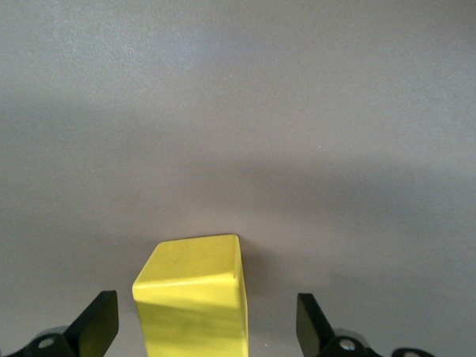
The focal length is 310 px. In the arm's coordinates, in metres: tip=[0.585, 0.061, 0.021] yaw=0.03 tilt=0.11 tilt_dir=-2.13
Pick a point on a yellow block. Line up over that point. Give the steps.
Yellow block: pixel (189, 290)
Spot straight below the gripper: (210, 300)
Offset right in the picture: about -0.006 m
Offset up in the picture: about 0.019 m
Picture right, in the arm's axes = (cos(yaw), sin(yaw)) = (cos(0.03), sin(0.03)) = (1.000, 0.030)
Picture up, in the arm's axes = (-sin(yaw), cos(yaw)) = (-0.030, 1.000)
Move = offset right * picture right + offset up * picture up = -0.006 * (1.000, 0.030) + 0.019 * (-0.030, 1.000) = (-0.007, 0.019) m
Target = tip + move = (0.585, 0.061) + (-0.007, 0.019) = (0.578, 0.080) m
Length of the move = sqrt((-0.007)^2 + 0.019^2) = 0.02025 m
Lined up before the move (within 0.02 m)? 0.02025 >= 0.02, so no
